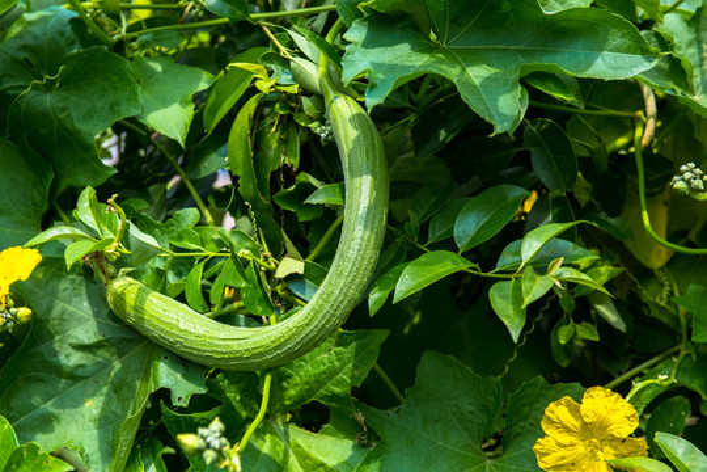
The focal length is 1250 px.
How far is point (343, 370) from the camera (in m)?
1.063
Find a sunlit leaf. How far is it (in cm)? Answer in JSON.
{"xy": [427, 272], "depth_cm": 101.1}
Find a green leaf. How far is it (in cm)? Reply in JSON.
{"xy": [249, 168], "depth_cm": 112.4}
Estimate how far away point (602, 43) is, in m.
1.005
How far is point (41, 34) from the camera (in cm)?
124.2
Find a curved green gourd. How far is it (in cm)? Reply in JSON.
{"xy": [330, 290], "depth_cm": 99.4}
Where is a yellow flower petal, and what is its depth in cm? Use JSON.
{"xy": [608, 413], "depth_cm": 101.9}
